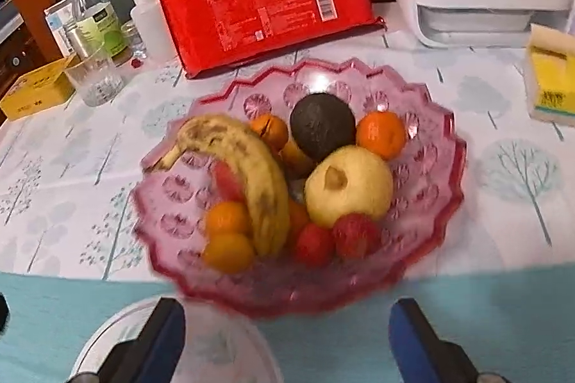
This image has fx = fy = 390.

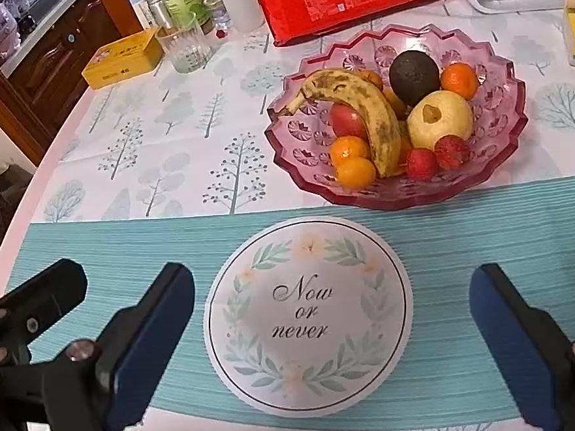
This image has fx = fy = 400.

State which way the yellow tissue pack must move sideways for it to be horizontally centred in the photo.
right

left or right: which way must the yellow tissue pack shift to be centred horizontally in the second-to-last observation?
left

